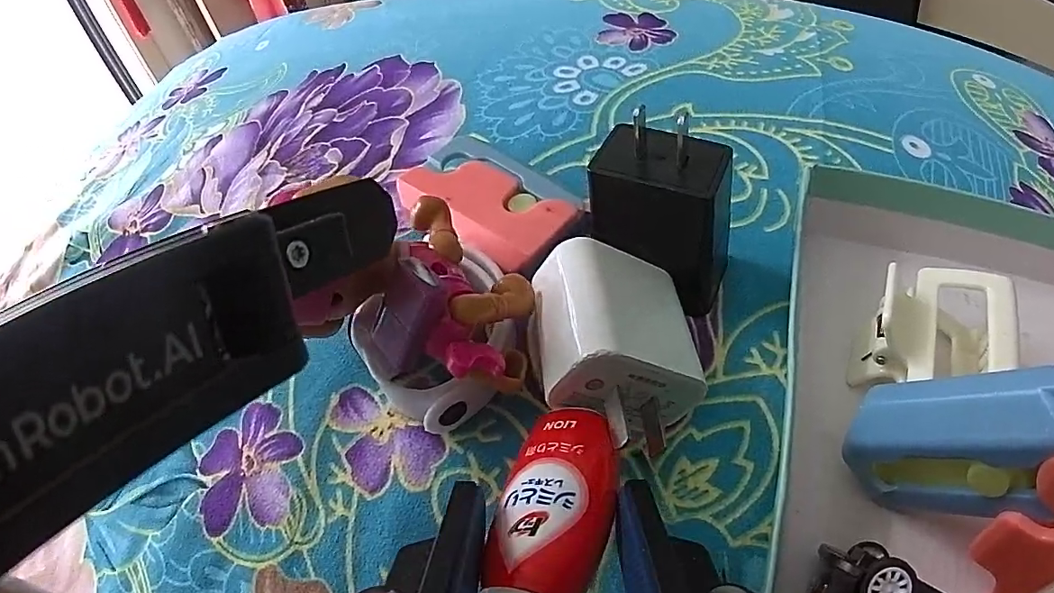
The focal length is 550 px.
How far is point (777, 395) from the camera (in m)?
0.154
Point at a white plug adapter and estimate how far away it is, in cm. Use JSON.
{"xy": [609, 335], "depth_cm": 13.0}
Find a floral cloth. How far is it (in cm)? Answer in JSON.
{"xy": [288, 506], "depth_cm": 15.4}
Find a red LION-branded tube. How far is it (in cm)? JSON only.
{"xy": [549, 534], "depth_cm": 10.6}
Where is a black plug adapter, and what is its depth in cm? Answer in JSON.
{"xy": [659, 189], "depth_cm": 14.1}
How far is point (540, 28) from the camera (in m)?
0.280
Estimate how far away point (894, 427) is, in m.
0.104
